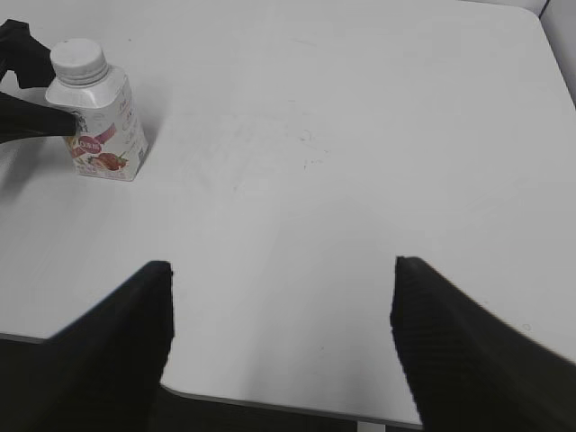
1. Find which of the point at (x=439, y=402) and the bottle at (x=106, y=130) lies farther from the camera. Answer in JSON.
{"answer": "bottle at (x=106, y=130)"}
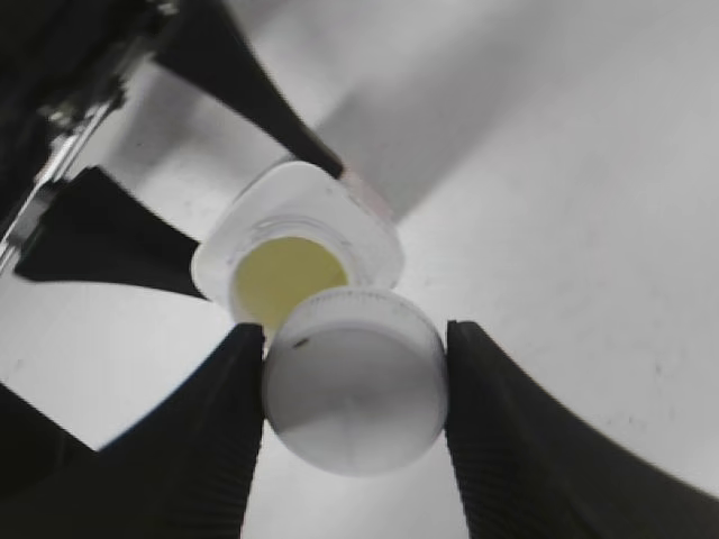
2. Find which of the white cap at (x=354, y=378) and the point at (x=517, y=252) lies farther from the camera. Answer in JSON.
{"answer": "point at (x=517, y=252)"}
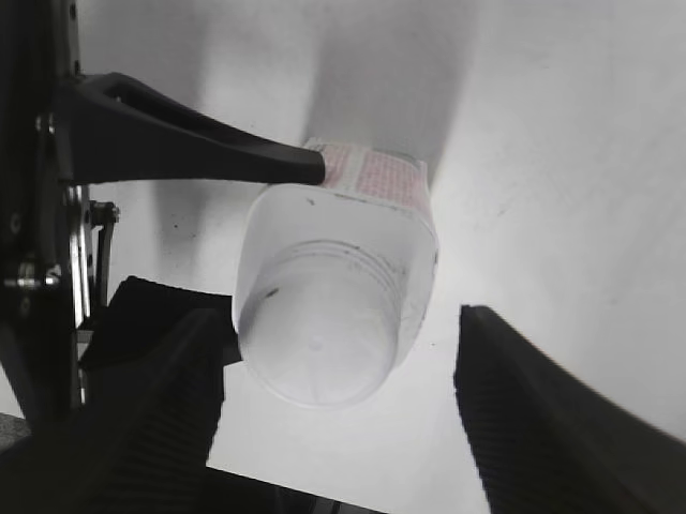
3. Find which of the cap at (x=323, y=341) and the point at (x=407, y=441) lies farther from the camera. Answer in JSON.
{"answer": "point at (x=407, y=441)"}
